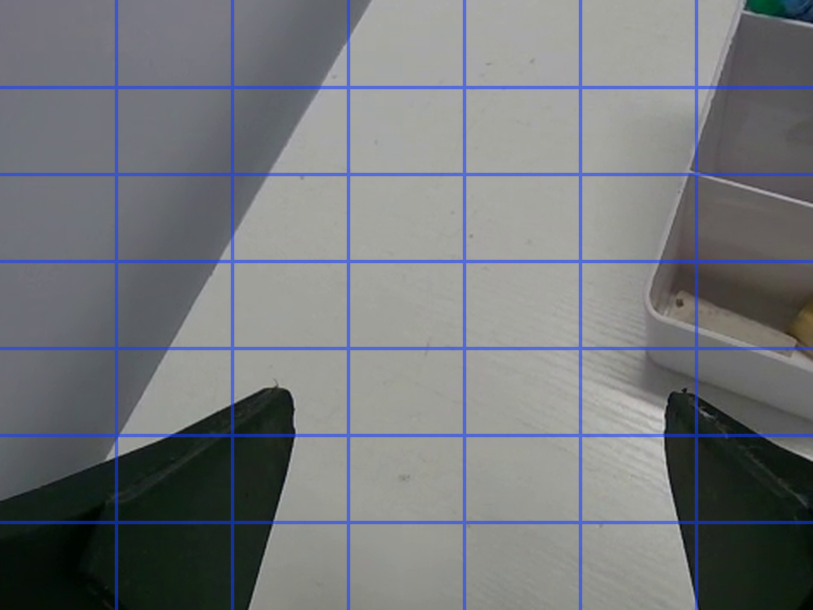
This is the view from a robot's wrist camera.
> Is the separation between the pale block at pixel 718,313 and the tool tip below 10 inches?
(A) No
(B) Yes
B
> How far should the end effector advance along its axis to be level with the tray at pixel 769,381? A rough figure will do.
3 inches.
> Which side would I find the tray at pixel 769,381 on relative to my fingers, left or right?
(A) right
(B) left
A
